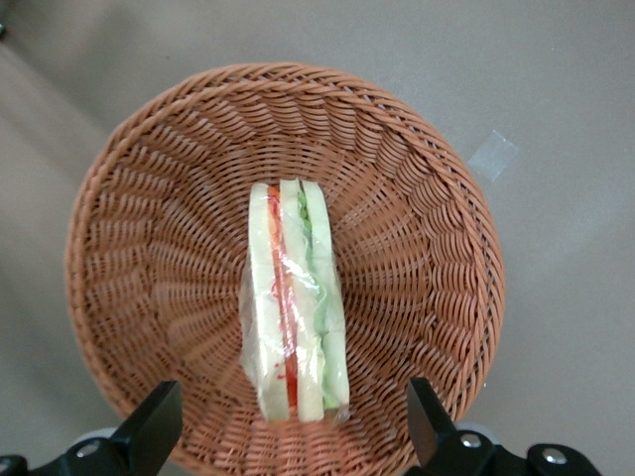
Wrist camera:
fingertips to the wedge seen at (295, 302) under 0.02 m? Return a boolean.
False
